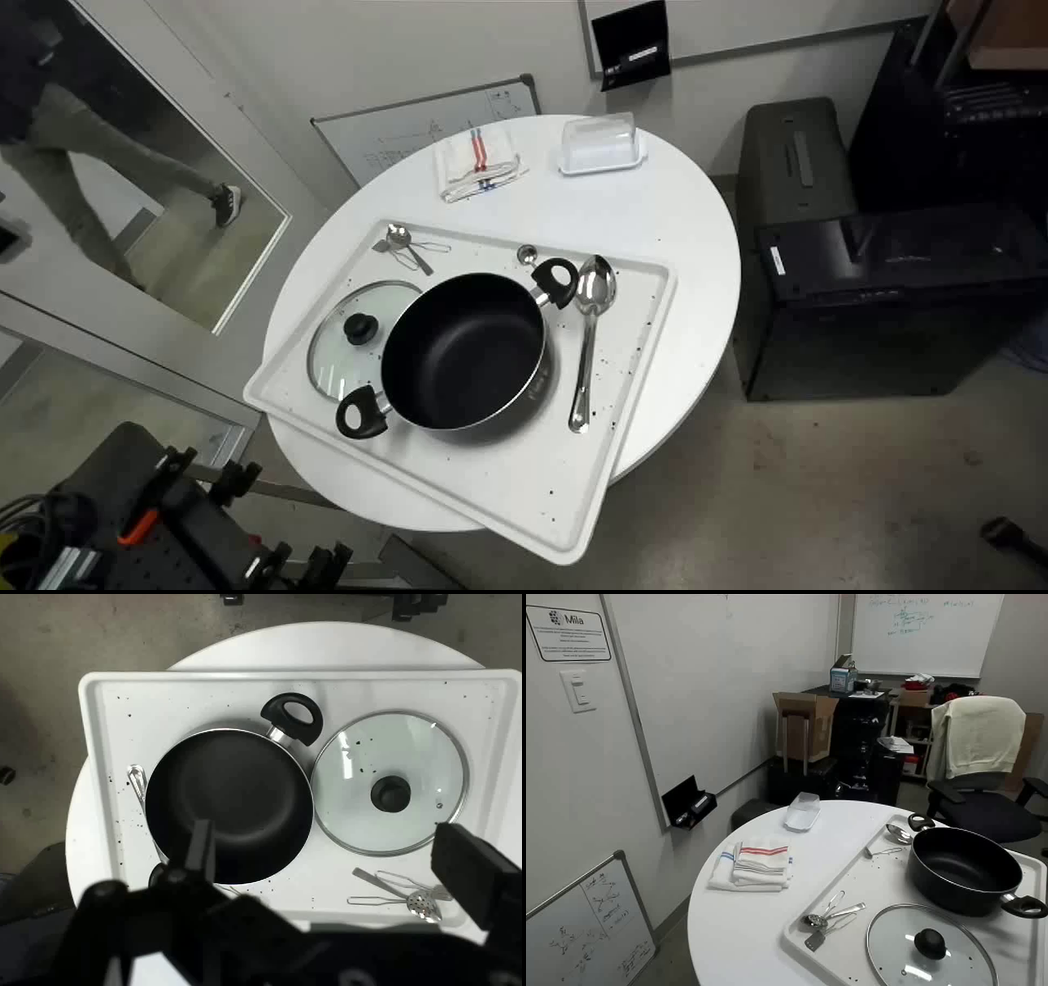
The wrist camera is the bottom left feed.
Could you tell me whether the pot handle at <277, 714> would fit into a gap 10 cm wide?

yes

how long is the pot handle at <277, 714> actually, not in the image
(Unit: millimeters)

approximately 81 mm

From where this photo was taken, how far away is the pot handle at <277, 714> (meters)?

approximately 0.530 m

